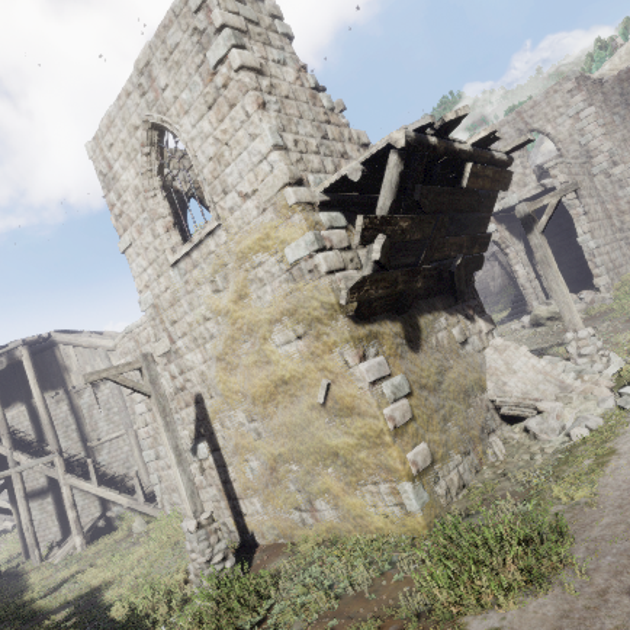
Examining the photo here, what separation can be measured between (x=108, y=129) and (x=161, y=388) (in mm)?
7143

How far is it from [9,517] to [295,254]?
34.5 meters

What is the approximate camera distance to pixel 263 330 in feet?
30.8

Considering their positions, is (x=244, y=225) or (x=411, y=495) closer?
(x=411, y=495)

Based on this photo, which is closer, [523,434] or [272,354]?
[272,354]

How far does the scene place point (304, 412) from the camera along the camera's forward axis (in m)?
9.05

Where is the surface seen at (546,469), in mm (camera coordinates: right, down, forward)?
(4069, 2770, 8696)

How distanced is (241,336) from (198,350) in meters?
1.67

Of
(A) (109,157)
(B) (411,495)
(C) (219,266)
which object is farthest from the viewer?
(A) (109,157)

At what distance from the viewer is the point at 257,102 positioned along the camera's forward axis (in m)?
8.67

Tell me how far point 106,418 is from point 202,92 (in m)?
17.5

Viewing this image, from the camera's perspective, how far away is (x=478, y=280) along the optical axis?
189 ft

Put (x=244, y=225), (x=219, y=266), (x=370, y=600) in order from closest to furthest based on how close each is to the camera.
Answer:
(x=370, y=600) → (x=244, y=225) → (x=219, y=266)

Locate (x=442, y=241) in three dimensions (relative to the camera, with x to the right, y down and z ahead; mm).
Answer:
(2584, -1508, 10110)

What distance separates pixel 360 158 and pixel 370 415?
14.5 ft

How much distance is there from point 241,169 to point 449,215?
4.30 meters

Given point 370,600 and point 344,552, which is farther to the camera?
point 344,552

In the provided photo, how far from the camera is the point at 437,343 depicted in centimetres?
1027

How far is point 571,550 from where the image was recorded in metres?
5.94

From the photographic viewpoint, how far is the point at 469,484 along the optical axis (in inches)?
363

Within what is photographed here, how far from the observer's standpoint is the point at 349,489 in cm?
865

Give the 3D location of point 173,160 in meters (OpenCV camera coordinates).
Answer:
(-4.47, -4.83, 14.32)

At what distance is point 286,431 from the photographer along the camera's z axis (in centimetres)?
944
